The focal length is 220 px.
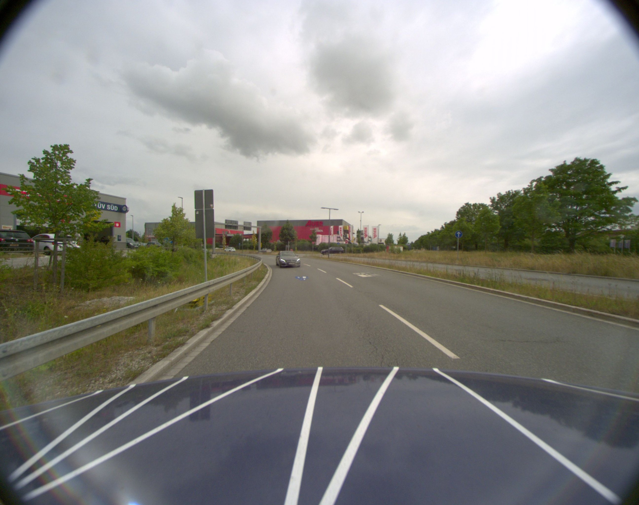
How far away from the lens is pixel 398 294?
790 cm

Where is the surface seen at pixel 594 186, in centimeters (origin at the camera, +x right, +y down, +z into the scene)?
(2895, -729, 2374)

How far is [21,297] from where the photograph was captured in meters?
7.33

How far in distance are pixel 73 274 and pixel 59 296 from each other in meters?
1.15

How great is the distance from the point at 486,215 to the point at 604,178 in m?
11.3

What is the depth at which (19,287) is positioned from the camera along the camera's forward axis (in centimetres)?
779

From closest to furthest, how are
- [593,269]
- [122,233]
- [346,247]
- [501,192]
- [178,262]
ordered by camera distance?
[593,269], [178,262], [122,233], [501,192], [346,247]

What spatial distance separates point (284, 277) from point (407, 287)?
7.55 meters

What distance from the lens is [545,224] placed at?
22.7m

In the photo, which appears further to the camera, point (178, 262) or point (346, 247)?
point (346, 247)

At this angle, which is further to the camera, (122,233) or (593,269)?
(122,233)

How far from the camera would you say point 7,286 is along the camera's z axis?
7.63 metres

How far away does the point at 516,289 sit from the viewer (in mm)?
7485

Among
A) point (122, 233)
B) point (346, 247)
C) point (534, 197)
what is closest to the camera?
point (534, 197)

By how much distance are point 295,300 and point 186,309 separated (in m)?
3.54

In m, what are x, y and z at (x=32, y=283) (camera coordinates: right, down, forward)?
(-10.71, 1.06, 8.33)

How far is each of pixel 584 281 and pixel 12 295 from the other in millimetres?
21380

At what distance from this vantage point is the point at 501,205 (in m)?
41.6

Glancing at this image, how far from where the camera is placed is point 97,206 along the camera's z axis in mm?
9090

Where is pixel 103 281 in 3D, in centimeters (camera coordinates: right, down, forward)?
(-905, 110, 934)

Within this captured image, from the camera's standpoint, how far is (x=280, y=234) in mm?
70945

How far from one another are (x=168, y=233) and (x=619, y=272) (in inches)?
994

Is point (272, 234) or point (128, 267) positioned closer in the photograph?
point (128, 267)
